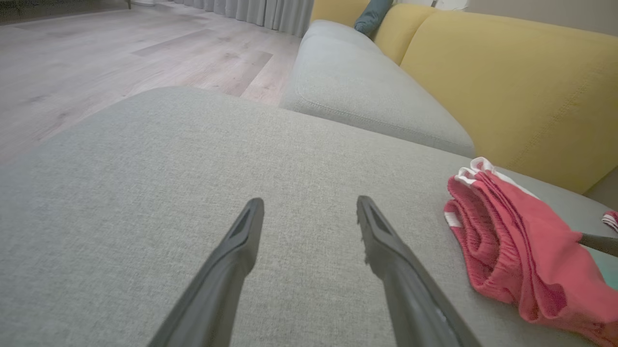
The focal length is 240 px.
| d(the surface at x=408, y=291, the surface at x=517, y=297) | 19.4 centimetres |
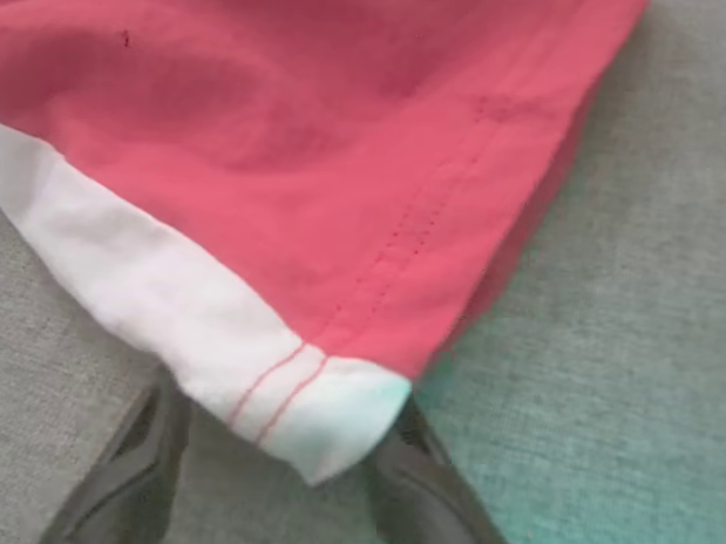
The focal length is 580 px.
| d(the surface at x=672, y=511, the surface at x=597, y=385) | 2.1 centimetres |
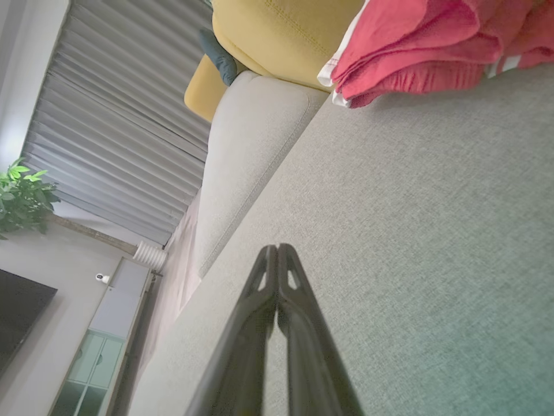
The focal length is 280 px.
| d(the surface at x=397, y=210, the surface at x=366, y=121) | 11.6 centimetres |
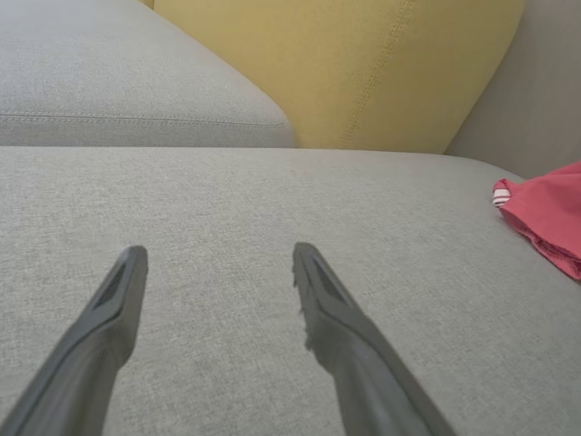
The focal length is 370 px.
| d(the surface at x=277, y=422, the surface at x=472, y=154) | 77.2 centimetres |
